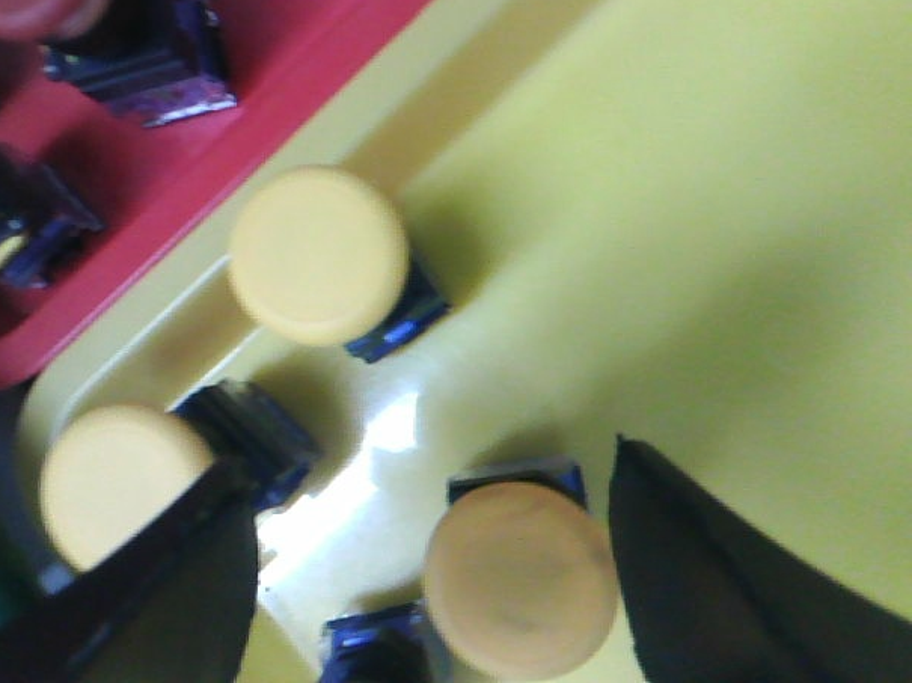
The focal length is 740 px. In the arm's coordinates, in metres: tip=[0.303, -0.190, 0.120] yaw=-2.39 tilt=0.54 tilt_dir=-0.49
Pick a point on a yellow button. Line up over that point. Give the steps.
Yellow button: at (317, 246)
Where the gripper would land: (467, 486)
Gap right in the picture: about -0.029 m
Gap up in the picture: about 0.049 m
Picture right, in the arm's axes = (cos(yaw), sin(yaw)) = (cos(-2.39), sin(-2.39)) = (-0.731, -0.683)
Picture up, in the arm's axes = (-sin(yaw), cos(yaw)) = (0.683, -0.731)
Move = gap right * picture right + gap up * picture up = -0.029 * (-0.731, -0.683) + 0.049 * (0.683, -0.731) = (0.055, -0.016) m
Target = tip + move = (0.303, -0.190) + (0.055, -0.016) = (0.358, -0.206) m
Distance to move = sqrt(0.055^2 + (-0.016)^2) = 0.057 m
Lined up already (within 0.02 m)? 0.057 >= 0.02, so no
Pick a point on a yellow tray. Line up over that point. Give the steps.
Yellow tray: at (645, 163)
Where the gripper would land: (467, 486)
Gap right in the picture: about 0.046 m
Gap up in the picture: about 0.086 m
Picture right, in the arm's axes = (cos(yaw), sin(yaw)) = (cos(-2.39), sin(-2.39)) = (-0.731, -0.683)
Picture up, in the arm's axes = (-sin(yaw), cos(yaw)) = (0.683, -0.731)
Move = gap right * picture right + gap up * picture up = 0.046 * (-0.731, -0.683) + 0.086 * (0.683, -0.731) = (0.025, -0.094) m
Target = tip + move = (0.303, -0.190) + (0.025, -0.094) = (0.328, -0.284) m
Distance to move = sqrt(0.025^2 + (-0.094)^2) = 0.097 m
Lined up already (within 0.02 m)? 0.097 >= 0.02, so no
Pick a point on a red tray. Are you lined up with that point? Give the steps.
Red tray: at (303, 20)
Where the gripper would land: (467, 486)
Gap right in the picture: about -0.057 m
Gap up in the picture: about 0.140 m
Picture right, in the arm's axes = (cos(yaw), sin(yaw)) = (cos(-2.39), sin(-2.39)) = (-0.731, -0.683)
Picture up, in the arm's axes = (-sin(yaw), cos(yaw)) = (0.683, -0.731)
Move = gap right * picture right + gap up * picture up = -0.057 * (-0.731, -0.683) + 0.140 * (0.683, -0.731) = (0.137, -0.063) m
Target = tip + move = (0.303, -0.190) + (0.137, -0.063) = (0.440, -0.253) m
Distance to move = sqrt(0.137^2 + (-0.063)^2) = 0.151 m
Lined up (within 0.02 m)? 0.151 >= 0.02, so no
